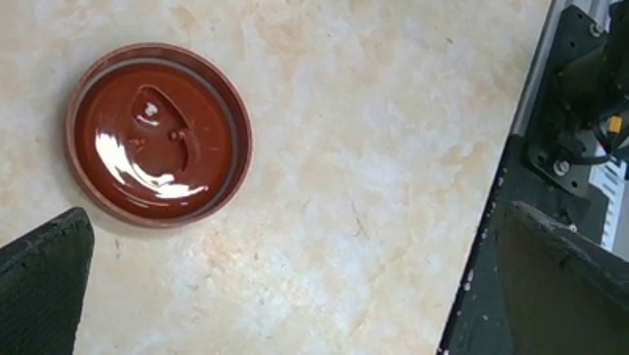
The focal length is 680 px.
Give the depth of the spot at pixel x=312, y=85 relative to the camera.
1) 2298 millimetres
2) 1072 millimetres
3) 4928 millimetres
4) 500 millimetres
4)
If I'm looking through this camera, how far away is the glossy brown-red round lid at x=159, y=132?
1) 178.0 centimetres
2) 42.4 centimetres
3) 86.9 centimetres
2)
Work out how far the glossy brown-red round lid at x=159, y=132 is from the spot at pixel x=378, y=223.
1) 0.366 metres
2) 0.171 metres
2)
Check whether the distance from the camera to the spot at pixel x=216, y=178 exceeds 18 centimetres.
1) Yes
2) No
1)
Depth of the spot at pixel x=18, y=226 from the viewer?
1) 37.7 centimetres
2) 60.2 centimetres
1)
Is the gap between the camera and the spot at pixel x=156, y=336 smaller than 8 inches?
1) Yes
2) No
2)
